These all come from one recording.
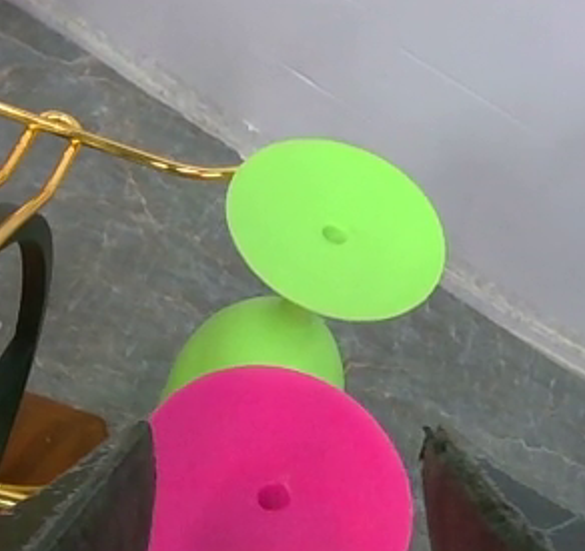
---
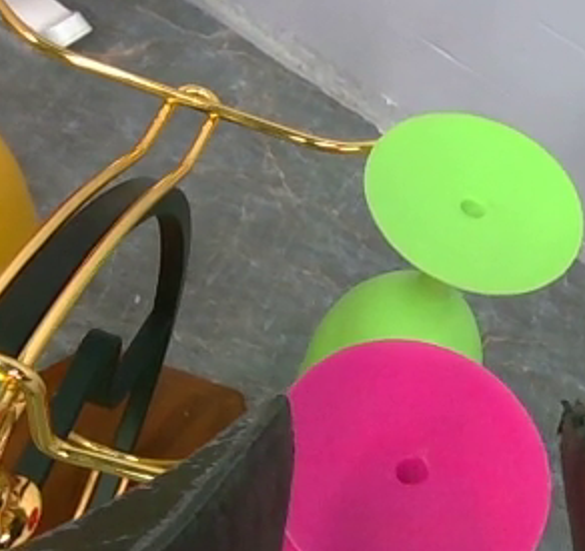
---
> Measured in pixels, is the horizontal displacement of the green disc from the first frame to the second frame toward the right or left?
right
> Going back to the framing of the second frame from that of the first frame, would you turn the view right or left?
left
